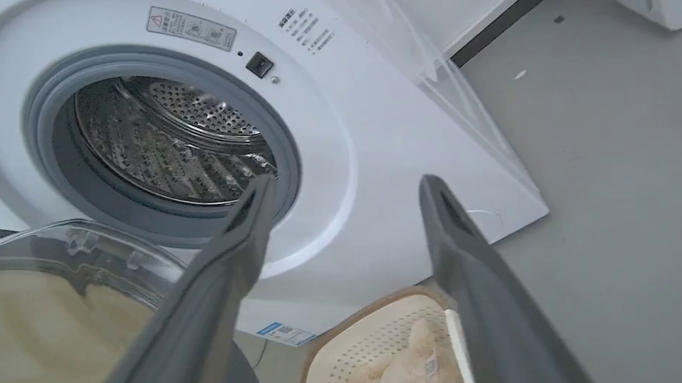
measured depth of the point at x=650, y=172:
490 mm
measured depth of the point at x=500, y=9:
798 mm
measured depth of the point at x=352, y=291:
671 mm
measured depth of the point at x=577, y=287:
499 mm
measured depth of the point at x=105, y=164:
556 mm
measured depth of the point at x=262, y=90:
395 mm
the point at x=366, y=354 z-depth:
619 mm
